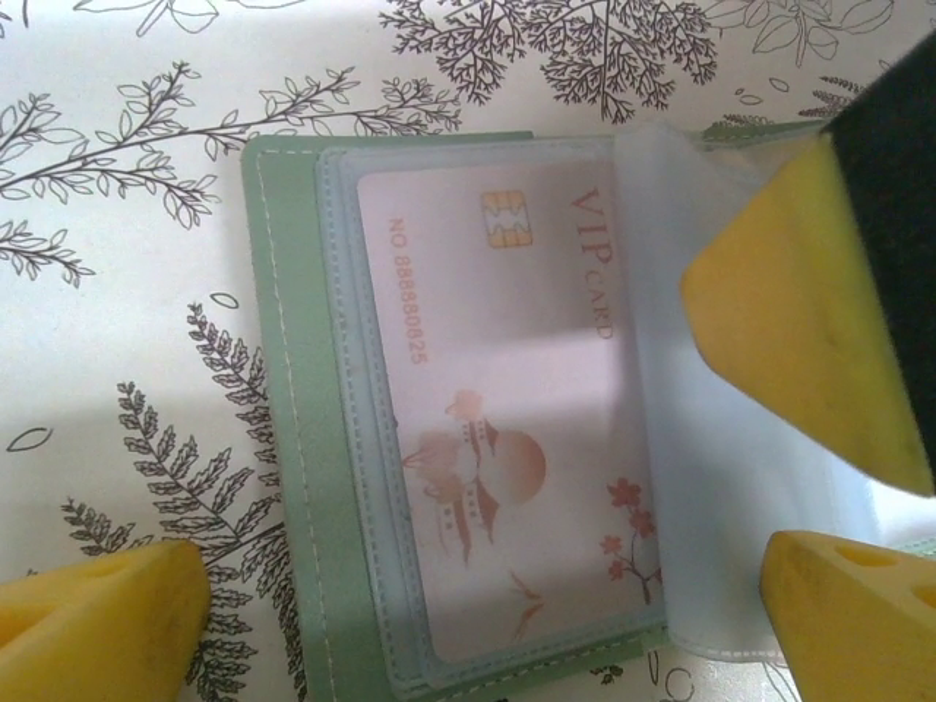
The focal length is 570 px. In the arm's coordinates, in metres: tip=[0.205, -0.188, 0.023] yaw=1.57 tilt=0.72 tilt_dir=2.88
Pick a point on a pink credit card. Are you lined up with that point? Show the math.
Pink credit card: pixel (497, 410)
Spot straight below the gripper: (480, 558)
Error right in the image: about 0.003 m
Error up in the image: about 0.025 m
Image right, in the arm's axes = (cos(yaw), sin(yaw)) = (cos(1.57), sin(1.57)) = (0.001, 1.000)
Image up, in the arm's axes = (-sin(yaw), cos(yaw)) = (-1.000, 0.001)
Move = error right * image right + error up * image up = 0.003 * (0.001, 1.000) + 0.025 * (-1.000, 0.001) = (-0.025, 0.003) m
New position = tip + move = (0.205, -0.188) + (-0.025, 0.003) = (0.180, -0.185) m
Distance to move = sqrt((-0.025)^2 + 0.003^2) = 0.025 m
Lined up (within 0.02 m)? 0.025 >= 0.02, so no
